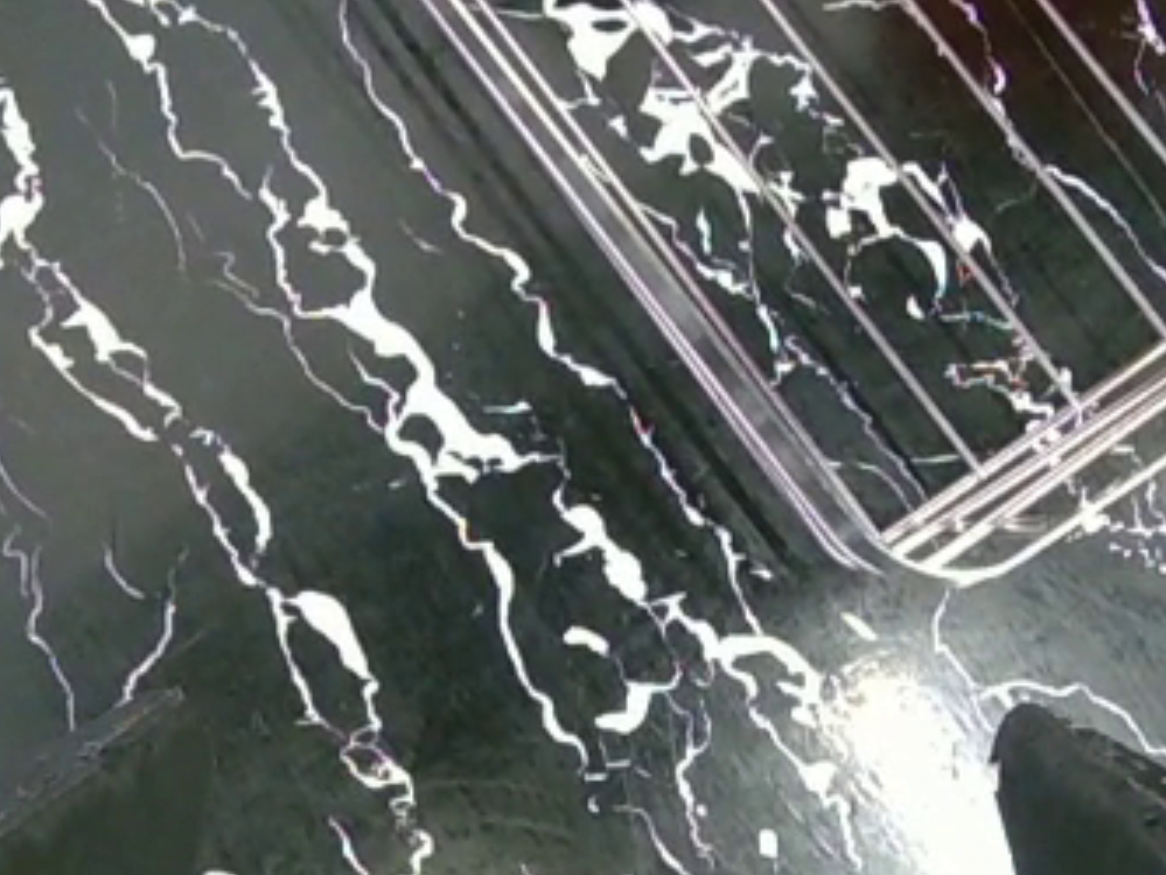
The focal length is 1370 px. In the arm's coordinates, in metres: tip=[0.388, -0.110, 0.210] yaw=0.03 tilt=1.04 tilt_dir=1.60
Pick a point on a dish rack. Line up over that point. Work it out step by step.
Dish rack: pixel (1006, 75)
Going straight down, the gripper lands at: (606, 769)
Gap right in the image ≈ 0.106 m
Gap up in the image ≈ 0.188 m
Image right, in the arm's axes = (cos(yaw), sin(yaw)) = (cos(0.03), sin(0.03)) = (1.000, 0.030)
Image up, in the arm's axes = (-sin(yaw), cos(yaw)) = (-0.030, 1.000)
Move = gap right · image right + gap up · image up = 0.106 · (1.000, 0.030) + 0.188 · (-0.030, 1.000) = (0.100, 0.191) m
Target = tip + move = (0.388, -0.110) + (0.100, 0.191) = (0.488, 0.081) m
Length of the move = √(0.100² + 0.191²) = 0.216 m
Already lined up (within 0.02 m)? 0.216 ≥ 0.02, so no
